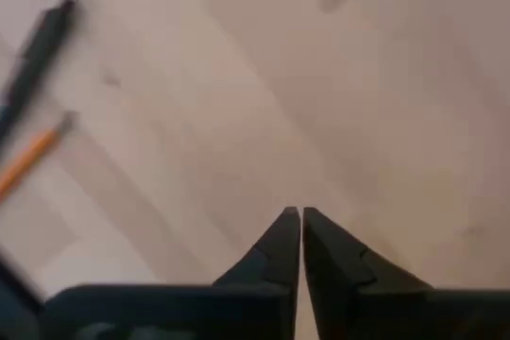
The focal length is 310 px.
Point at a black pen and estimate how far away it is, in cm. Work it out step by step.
Pixel: (50, 33)
Edge pixels: (4, 89), (29, 102)
Span in the image = √((29 - 4)² + (102 - 89)²) = 28 px
True span ≈ 1.5 cm
Distance from the camera = focal length × true span / span in the image = 310 × 1.5 / 28 = 16.6 cm
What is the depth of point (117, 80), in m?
0.163
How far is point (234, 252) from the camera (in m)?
0.177
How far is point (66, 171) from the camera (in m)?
0.172
